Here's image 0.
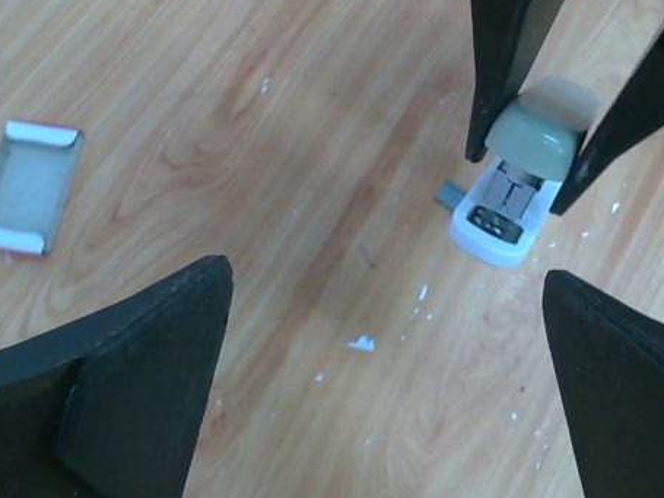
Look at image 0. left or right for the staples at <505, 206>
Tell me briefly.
Easy: right.
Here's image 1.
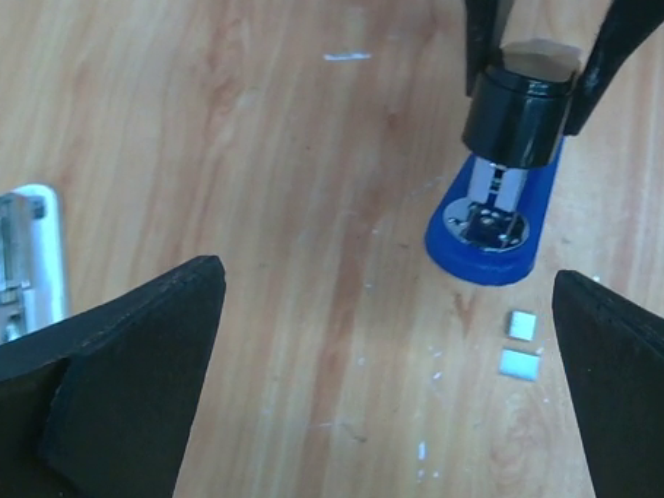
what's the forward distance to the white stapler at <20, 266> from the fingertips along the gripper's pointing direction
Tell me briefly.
About 8.1 cm, forward only.
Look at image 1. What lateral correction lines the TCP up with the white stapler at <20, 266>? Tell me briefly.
Roughly 19.4 cm left for the white stapler at <20, 266>.
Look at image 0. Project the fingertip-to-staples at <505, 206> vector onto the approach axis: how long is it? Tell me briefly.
Around 4.6 cm to go.
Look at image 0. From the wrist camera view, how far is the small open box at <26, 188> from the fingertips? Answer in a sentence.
Distance is 24.7 cm.
